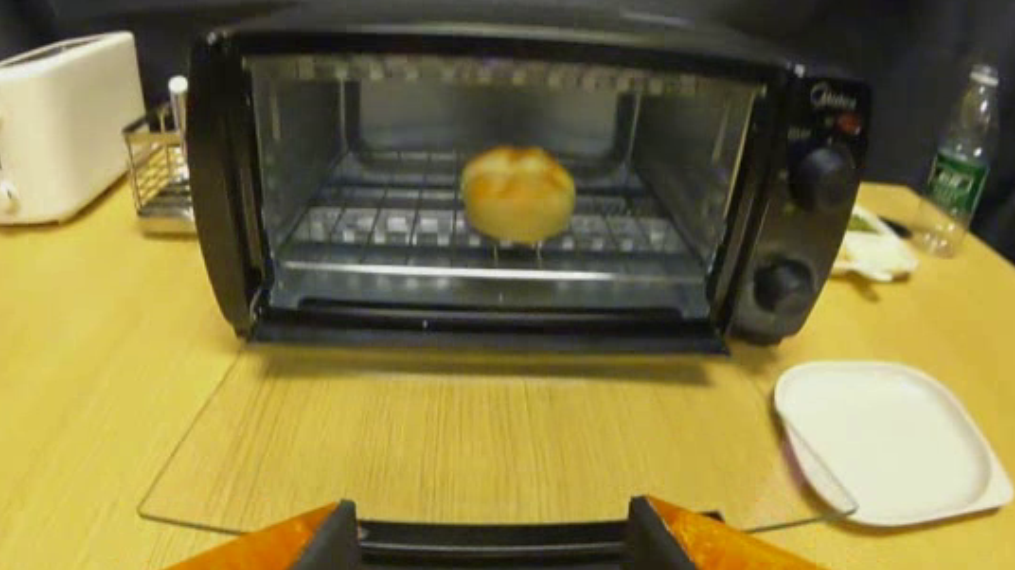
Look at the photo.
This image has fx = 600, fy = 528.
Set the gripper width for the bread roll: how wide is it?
Roughly 64 mm.
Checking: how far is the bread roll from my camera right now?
Roughly 331 mm.
